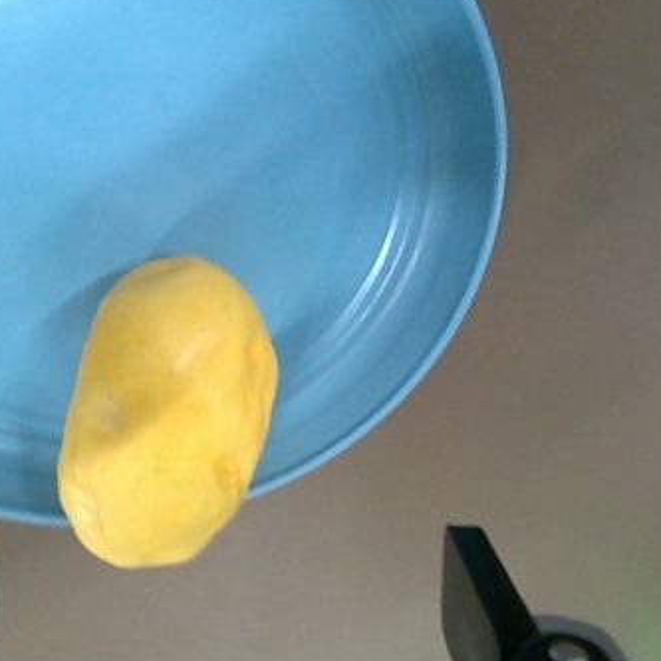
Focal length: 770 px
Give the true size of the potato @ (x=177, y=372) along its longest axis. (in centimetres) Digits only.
8.1
